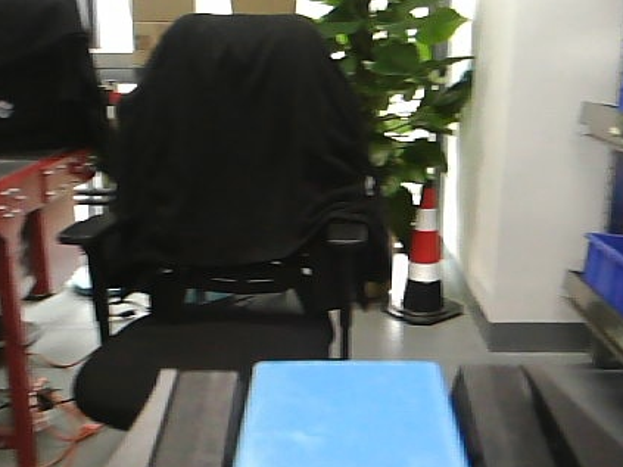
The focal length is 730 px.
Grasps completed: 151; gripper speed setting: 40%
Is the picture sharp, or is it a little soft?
The picture is a little soft, with fine details blurred.
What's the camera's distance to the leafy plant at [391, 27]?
approximately 2.73 metres
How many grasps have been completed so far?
151 grasps
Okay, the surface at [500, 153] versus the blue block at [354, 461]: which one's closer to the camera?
the blue block at [354, 461]
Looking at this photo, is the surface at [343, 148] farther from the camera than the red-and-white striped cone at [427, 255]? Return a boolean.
false
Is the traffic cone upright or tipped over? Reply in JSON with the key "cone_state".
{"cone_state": "upright"}
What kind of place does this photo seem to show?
It looks like an indoor workshop or lab space with a grey floor.
